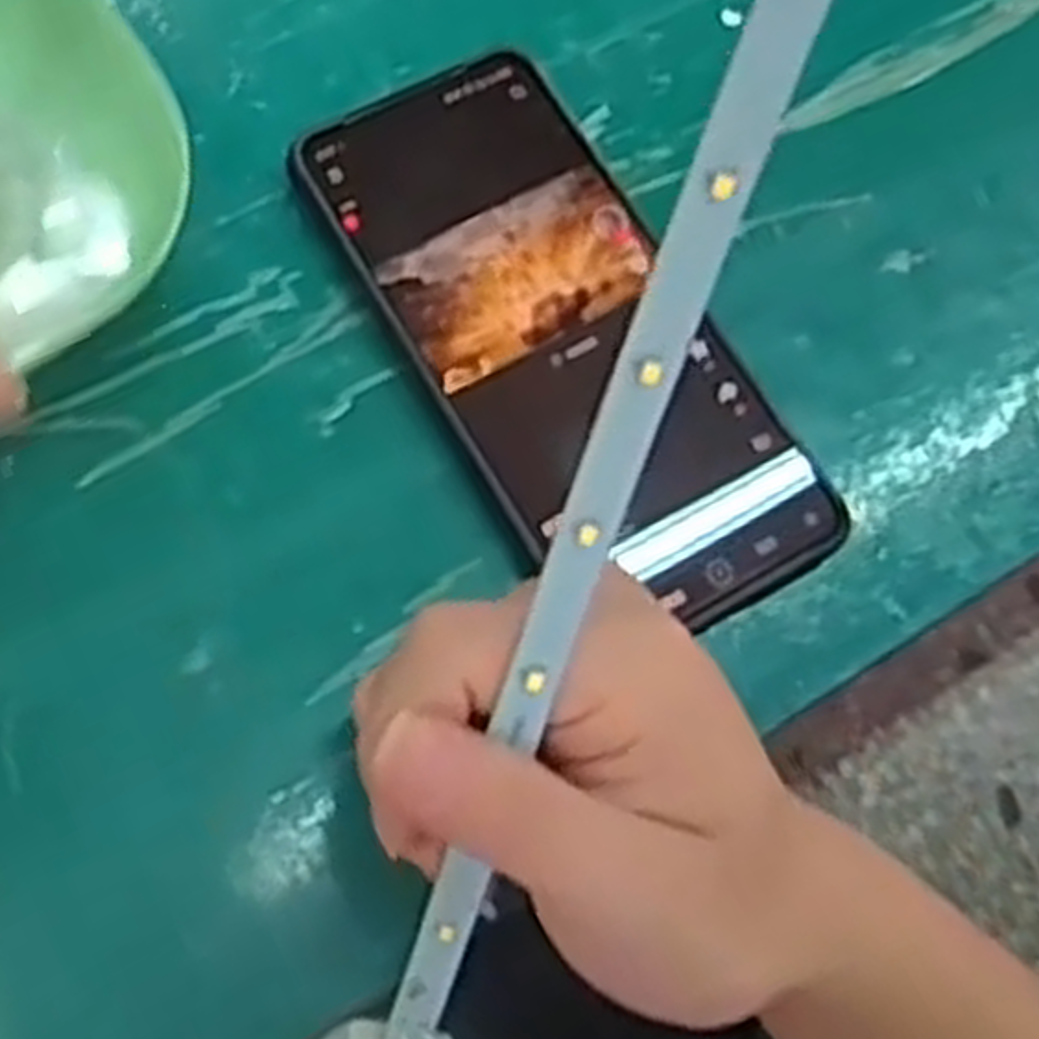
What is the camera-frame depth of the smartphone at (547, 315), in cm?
37.9
